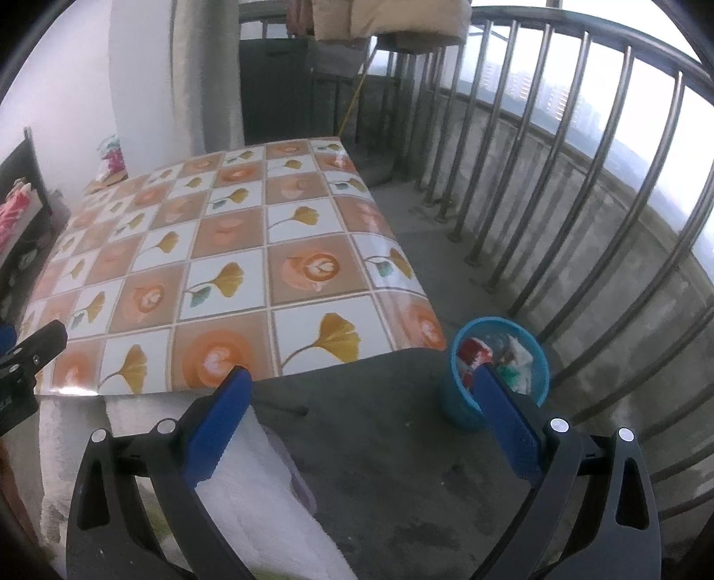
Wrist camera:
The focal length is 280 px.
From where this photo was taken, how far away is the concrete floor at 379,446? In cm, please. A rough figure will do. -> 57
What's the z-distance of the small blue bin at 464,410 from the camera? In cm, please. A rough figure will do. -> 51
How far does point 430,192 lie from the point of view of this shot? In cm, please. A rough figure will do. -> 128
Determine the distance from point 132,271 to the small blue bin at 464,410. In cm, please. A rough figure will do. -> 63
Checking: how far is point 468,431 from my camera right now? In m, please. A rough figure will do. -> 0.60
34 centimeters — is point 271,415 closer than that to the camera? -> No.
